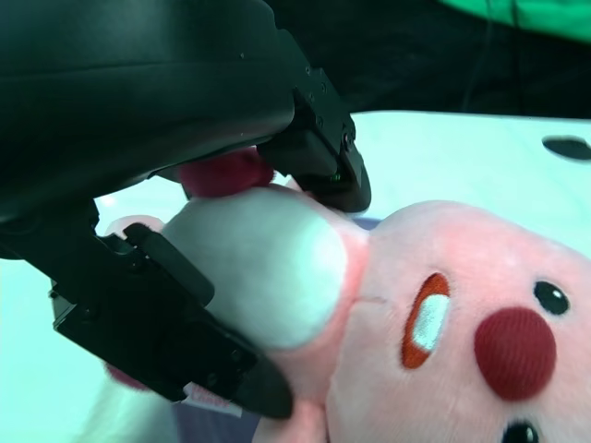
1 inch: is the point at (232,16) farther than that from the camera?
Options: Yes | No
Yes

Compared to the point at (299,304), how much farther from the lens is the point at (398,192)?
Options: 2.9 inches | 18.3 inches | 9.9 inches | 5.4 inches
9.9 inches

how much deeper in the frame is the point at (421,151) than the point at (252,229)
Options: 5.5 inches | 11.9 inches
11.9 inches

What distance separates the point at (451,150) from the camera?
Options: 4.3 inches | 16.4 inches | 8.4 inches | 32.1 inches
16.4 inches

Range to the point at (474,65)?
Options: 84.0 inches | 149.9 inches | 26.4 inches | 47.0 inches
26.4 inches

Estimate the real-world distance between the point at (232,16) and the point at (299,304).
Options: 0.7 inches | 2.8 inches | 1.1 inches | 1.8 inches
2.8 inches

